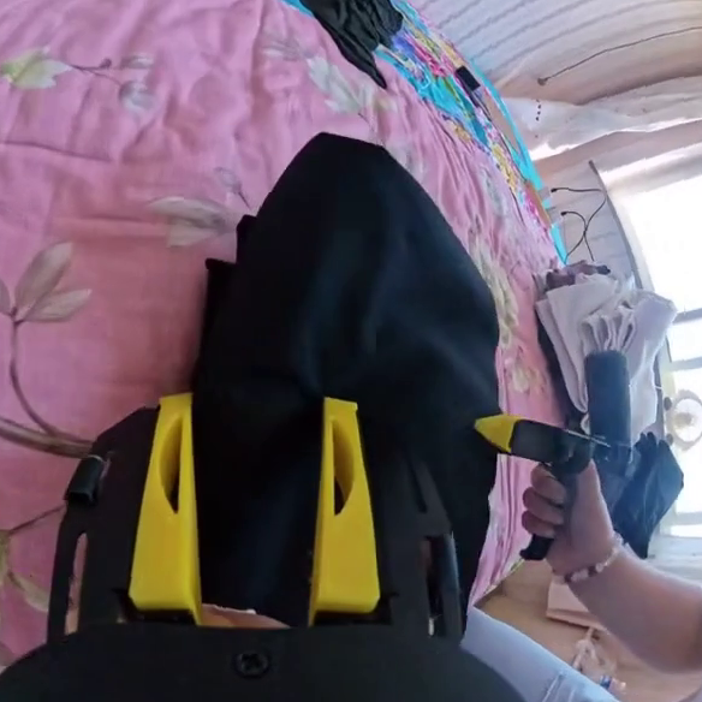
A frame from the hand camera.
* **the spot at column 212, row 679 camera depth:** 3.3 cm
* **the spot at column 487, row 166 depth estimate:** 78.3 cm
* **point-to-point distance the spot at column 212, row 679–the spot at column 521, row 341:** 68.3 cm
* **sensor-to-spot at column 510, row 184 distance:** 96.2 cm
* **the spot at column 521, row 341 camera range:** 62.0 cm
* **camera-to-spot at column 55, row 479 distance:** 11.3 cm
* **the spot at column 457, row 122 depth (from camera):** 76.6 cm
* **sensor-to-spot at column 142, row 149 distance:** 18.6 cm
